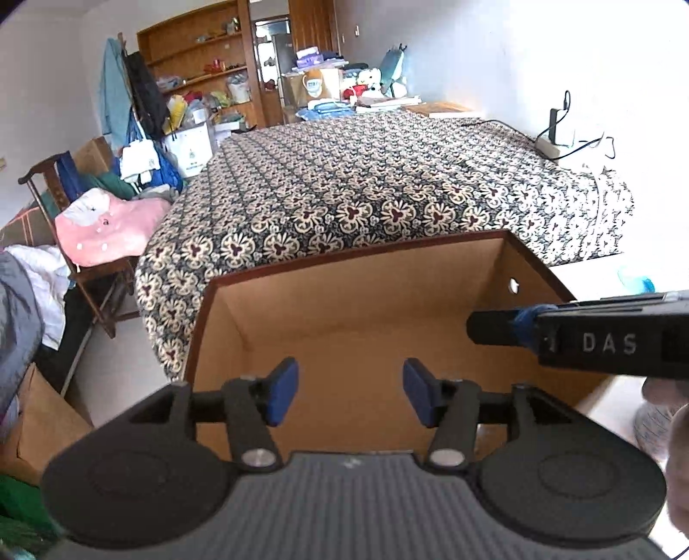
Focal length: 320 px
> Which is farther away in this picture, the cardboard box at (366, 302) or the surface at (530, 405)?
The cardboard box at (366, 302) is further away.
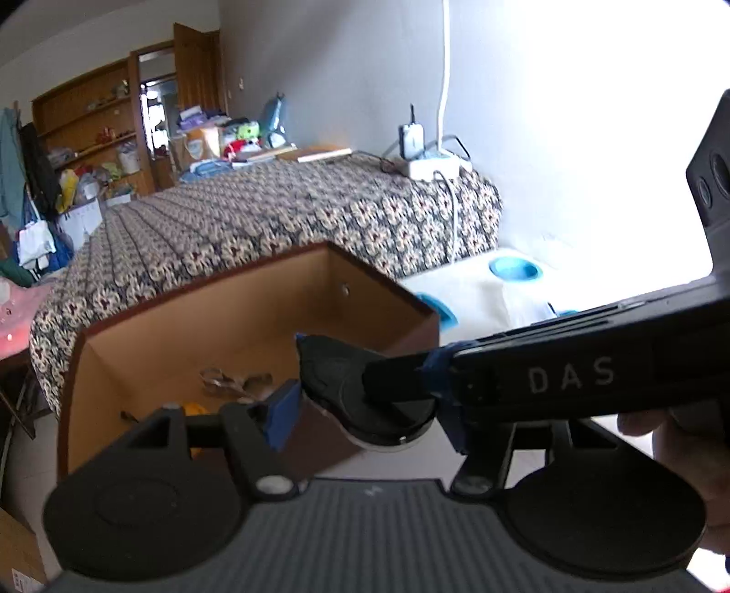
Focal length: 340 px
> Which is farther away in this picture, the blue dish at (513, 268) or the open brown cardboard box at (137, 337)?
The blue dish is further away.
